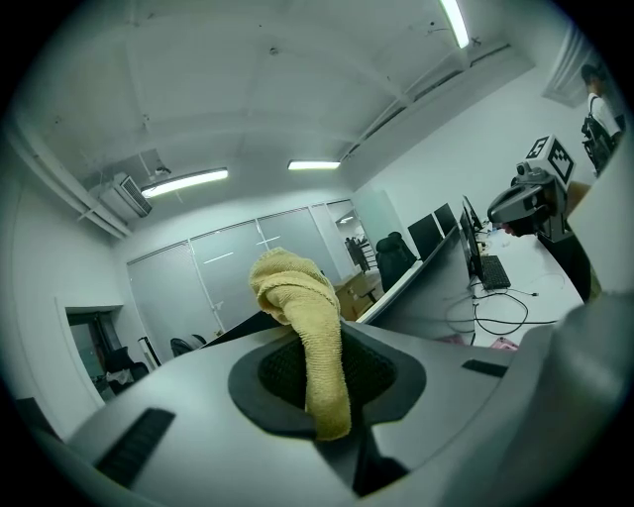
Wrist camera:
Where along the depth axis is point column 253, row 307, counting from the camera? Roughly 2.20 meters
Point column 367, row 233: more than 9 meters from the lens or not? Answer yes or no. No
Point column 415, row 215 — depth? Roughly 2.93 meters
Need depth of point column 269, row 218 from the camera. Roughly 2.72 meters
What's the distance from my viewpoint to point column 396, row 260? Roughly 1.71 meters
